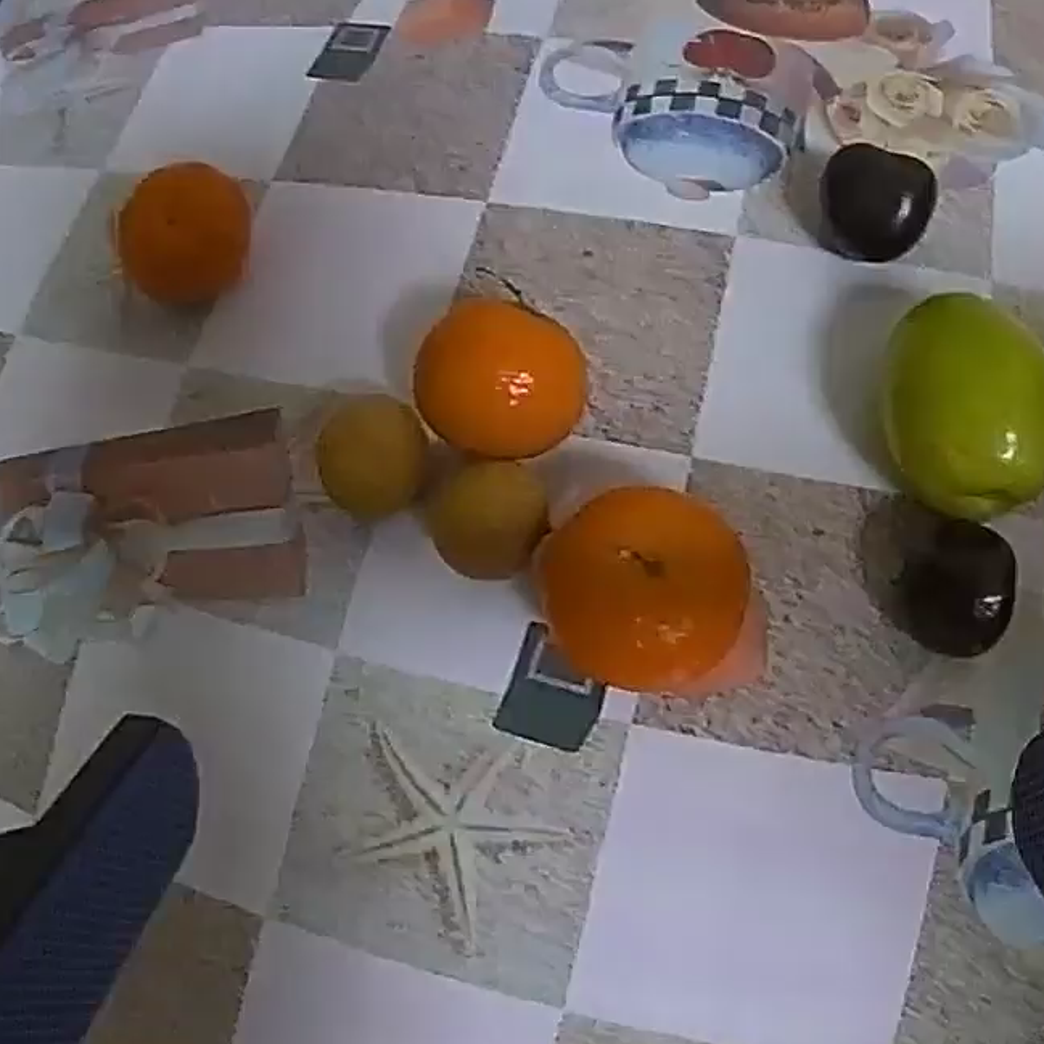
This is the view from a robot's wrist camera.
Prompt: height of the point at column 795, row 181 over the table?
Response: 0.000 metres

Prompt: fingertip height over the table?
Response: 0.071 metres

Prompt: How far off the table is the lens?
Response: 0.203 metres

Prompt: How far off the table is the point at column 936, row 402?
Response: 0.029 metres

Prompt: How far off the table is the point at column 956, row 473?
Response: 0.025 metres

